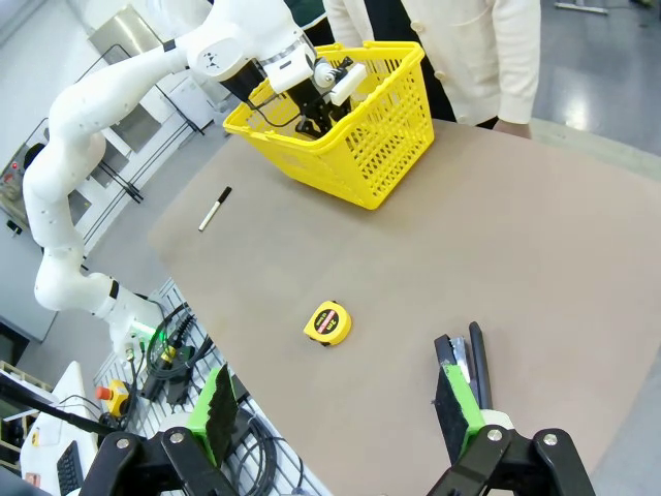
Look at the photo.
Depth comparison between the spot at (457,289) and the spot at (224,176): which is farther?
The spot at (224,176)

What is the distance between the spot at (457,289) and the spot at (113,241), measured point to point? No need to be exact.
14 ft

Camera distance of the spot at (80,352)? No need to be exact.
10 ft

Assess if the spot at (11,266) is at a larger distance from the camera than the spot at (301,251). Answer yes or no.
Yes

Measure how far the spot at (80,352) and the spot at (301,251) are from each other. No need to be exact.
11 ft

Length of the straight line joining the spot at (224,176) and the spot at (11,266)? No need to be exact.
14 ft

